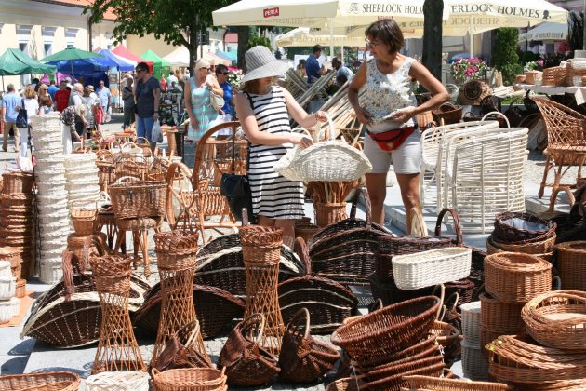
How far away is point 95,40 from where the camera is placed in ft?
148

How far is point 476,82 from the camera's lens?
1675cm

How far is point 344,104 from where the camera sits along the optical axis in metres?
12.4

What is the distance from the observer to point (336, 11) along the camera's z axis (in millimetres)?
13148

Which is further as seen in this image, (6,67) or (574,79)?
(6,67)

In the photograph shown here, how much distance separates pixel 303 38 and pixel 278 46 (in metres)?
1.98

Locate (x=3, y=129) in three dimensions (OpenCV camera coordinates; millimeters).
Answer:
(-7422, -1680, 23766)

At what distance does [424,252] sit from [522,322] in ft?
2.51

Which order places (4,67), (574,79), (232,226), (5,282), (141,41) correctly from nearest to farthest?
(5,282)
(232,226)
(574,79)
(4,67)
(141,41)

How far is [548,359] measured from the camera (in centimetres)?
403

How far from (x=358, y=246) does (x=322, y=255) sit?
0.25 metres

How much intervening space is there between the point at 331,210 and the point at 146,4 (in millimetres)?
24450

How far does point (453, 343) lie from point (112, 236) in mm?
4172

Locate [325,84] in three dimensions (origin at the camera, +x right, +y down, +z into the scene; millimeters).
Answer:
(532, -1842, 15375)

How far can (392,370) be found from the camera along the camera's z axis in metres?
4.28

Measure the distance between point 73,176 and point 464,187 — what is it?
3379 mm

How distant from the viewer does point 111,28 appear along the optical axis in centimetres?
4741

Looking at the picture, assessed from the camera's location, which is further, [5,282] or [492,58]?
[492,58]

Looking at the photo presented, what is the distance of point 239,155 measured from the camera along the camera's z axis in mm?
9000

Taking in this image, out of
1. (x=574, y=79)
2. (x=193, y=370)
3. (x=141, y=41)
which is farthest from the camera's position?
(x=141, y=41)

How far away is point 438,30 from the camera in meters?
13.0

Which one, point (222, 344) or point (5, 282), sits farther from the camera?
point (5, 282)

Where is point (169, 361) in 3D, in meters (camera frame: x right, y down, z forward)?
(-0.61, 0.82, 4.61)
